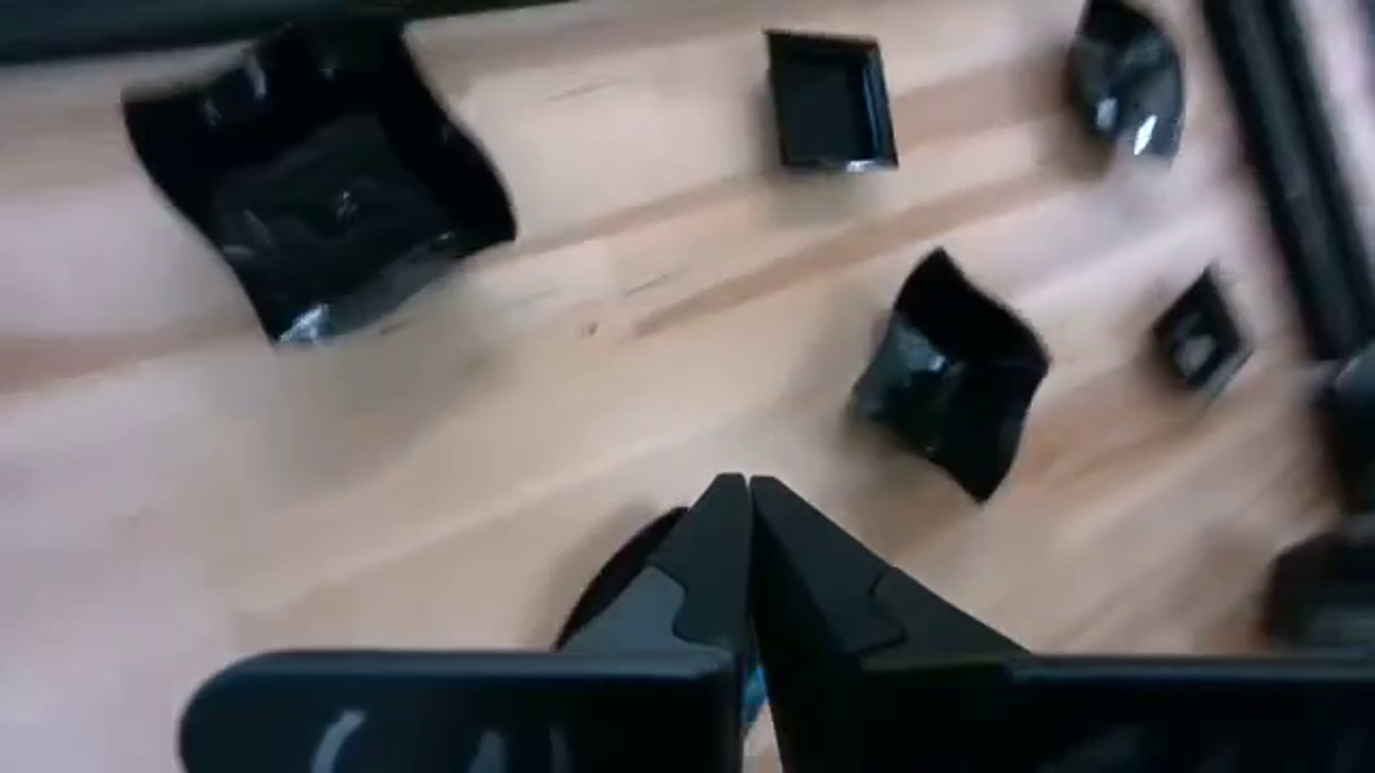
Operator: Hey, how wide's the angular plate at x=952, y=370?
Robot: 0.075 m
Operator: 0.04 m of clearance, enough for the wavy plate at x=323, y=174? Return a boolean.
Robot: false
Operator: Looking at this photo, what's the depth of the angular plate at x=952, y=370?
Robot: 0.333 m
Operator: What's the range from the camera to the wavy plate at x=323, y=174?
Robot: 0.230 m
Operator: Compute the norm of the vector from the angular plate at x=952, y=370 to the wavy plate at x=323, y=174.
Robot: 0.275 m
